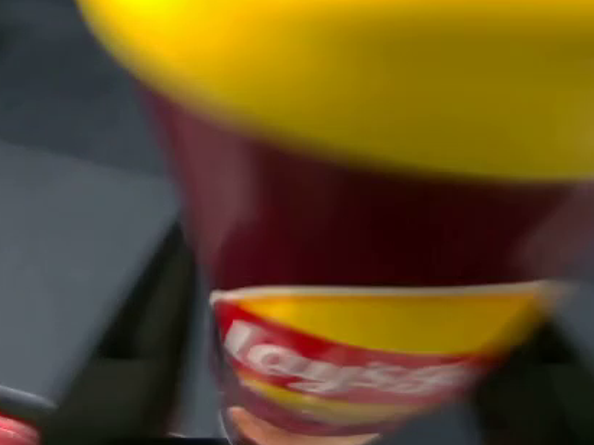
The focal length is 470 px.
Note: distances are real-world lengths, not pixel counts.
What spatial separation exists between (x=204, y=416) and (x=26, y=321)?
0.098m

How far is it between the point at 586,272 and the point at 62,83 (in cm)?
36.2

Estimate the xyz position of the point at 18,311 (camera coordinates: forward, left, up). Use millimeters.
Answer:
(224, 134, -43)

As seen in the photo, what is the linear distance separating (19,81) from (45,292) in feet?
0.586

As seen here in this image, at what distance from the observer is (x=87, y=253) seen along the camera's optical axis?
250 mm

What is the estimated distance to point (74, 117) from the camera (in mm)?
315

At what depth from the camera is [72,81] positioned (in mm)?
337

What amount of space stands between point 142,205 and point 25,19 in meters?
0.218

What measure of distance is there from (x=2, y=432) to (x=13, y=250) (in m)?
0.092

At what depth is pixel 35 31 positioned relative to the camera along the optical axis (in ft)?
1.202

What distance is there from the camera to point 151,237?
0.262 m

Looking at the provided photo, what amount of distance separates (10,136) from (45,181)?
48 mm

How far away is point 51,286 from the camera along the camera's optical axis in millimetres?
235

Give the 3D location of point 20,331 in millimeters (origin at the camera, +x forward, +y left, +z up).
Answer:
(218, 129, -51)

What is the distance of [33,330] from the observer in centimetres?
21.9

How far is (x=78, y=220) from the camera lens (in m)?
0.263

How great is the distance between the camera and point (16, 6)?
0.381 meters

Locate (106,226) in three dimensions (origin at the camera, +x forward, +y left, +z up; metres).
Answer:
(0.263, 0.106, -0.003)
